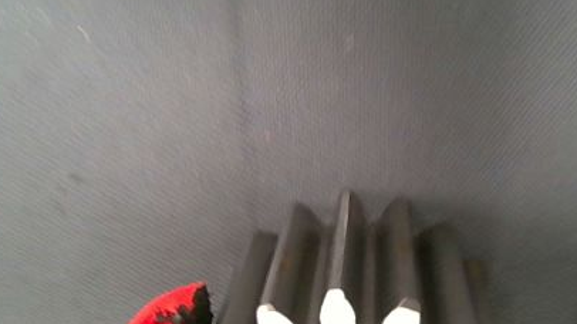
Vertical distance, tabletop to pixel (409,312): 3 cm
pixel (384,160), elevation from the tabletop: 0 cm
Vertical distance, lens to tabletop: 9 cm
